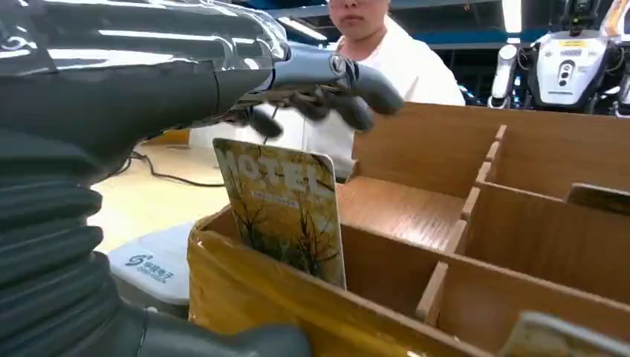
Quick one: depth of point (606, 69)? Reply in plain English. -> The camera sees point (606, 69) at a depth of 4.7 feet.
